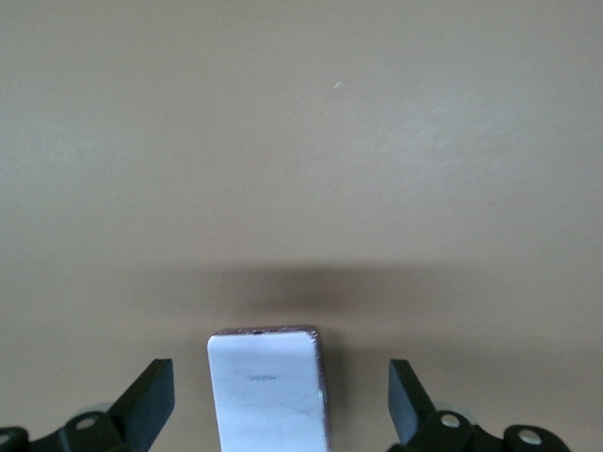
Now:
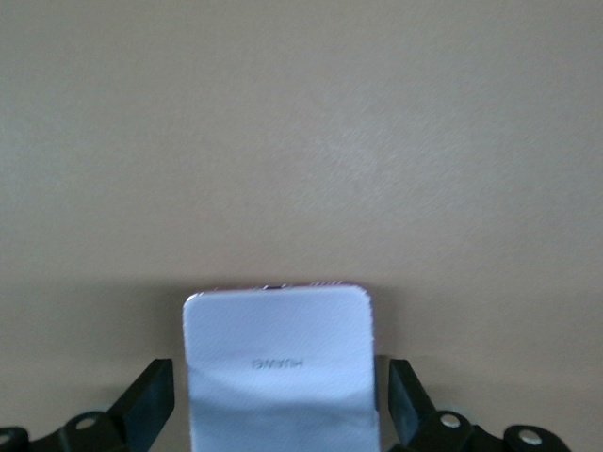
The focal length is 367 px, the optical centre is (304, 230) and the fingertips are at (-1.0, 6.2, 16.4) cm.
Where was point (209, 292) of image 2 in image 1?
[220, 335]
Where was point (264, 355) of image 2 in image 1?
[254, 372]
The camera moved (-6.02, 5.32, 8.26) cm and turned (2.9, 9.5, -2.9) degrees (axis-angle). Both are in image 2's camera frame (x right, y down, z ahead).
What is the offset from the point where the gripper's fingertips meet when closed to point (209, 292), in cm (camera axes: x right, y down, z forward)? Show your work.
In image 1: (220, 335)
Lens distortion: small
Corrected for the turn = (220, 335) rotated by (-2.9, -9.5, 2.9) degrees = (145, 356)
Disparity in x = 145 - 209 = -64 px
Pixels from centre = 145 - 304 = -159 px
Depth = (focal length * move right - pixels from centre * move ahead) / disparity = (367 * (-6.02) - (-159) * 8.26) / (-64) = (-2209.34 - (-1313.34)) / (-64) = -896 / (-64) = 14.0 cm
Right of the camera = (x - centre x) * depth / focal length = (209 - 304) * 14.0 / 367 = -3.6 cm
Down from the camera = (y - centre y) * depth / focal length = (292 - 230) * 14.0 / 367 = 2.4 cm
Offset = (right, down, depth) - fingertips = (-3.6, 2.4, 14.0) - (-1.0, 6.2, 16.4) = (-2.6, -3.8, -2.4) cm
Would the fingertips close on that exact spot? no
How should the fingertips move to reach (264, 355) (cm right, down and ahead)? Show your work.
In image 1: (254, 372)
Lens distortion: small
Corrected for the turn = (254, 372) rotated by (-2.9, -9.5, 2.9) degrees = (180, 396)
Disparity in x = 180 - 264 = -84 px
Pixels from centre = 180 - 304 = -124 px
Depth = (focal length * move right - pixels from centre * move ahead) / disparity = (367 * (-6.02) - (-124) * 8.26) / (-84) = (-2209.34 - (-1024.24)) / (-84) = -1185.1 / (-84) = 14.1 cm
Right of the camera = (x - centre x) * depth / focal length = (264 - 304) * 14.1 / 367 = -1.5 cm
Down from the camera = (y - centre y) * depth / focal length = (355 - 230) * 14.1 / 367 = 4.8 cm
Offset = (right, down, depth) - fingertips = (-1.5, 4.8, 14.1) - (-1.0, 6.2, 16.4) = (-0.5, -1.4, -2.3) cm
Would the fingertips close on that exact spot? maybe
